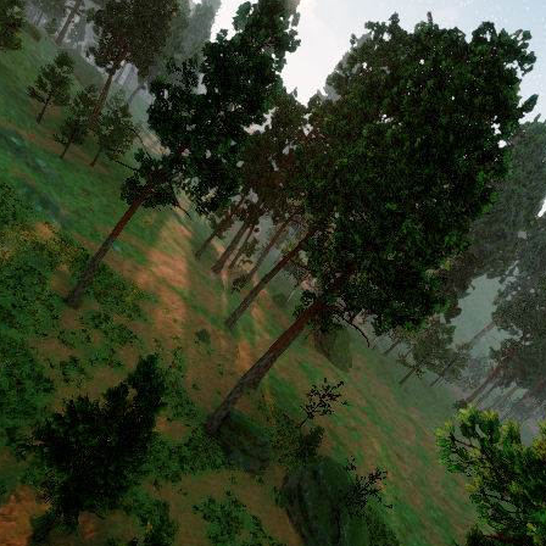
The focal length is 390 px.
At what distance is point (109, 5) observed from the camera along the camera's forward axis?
5498 cm

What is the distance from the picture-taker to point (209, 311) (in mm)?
44800

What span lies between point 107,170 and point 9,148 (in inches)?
683

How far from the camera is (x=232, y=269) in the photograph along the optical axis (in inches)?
2619

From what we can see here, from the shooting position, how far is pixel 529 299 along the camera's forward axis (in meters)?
74.8

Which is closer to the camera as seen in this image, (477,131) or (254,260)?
(477,131)

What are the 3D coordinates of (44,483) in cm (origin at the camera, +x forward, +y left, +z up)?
(1729, 1044, -963)

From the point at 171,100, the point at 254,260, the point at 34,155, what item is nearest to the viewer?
the point at 171,100

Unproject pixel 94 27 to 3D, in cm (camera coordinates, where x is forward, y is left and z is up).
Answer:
(5783, 2586, 3537)

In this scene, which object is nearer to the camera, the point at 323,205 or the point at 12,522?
the point at 12,522

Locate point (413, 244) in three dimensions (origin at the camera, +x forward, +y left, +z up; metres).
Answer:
(25.59, -9.15, 1.81)

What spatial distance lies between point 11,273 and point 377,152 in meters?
24.6

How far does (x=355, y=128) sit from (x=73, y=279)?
28.5 metres

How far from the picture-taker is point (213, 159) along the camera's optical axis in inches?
1060

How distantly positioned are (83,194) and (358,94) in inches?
1215

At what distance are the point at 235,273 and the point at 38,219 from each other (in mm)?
35979

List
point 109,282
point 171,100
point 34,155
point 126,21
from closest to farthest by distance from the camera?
point 171,100, point 109,282, point 34,155, point 126,21

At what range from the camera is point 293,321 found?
64.9 meters

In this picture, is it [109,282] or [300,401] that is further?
[300,401]

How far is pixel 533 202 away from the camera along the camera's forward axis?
7809 cm

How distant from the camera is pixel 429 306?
24.1 meters

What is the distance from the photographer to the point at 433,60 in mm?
31610

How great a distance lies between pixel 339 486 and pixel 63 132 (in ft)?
147
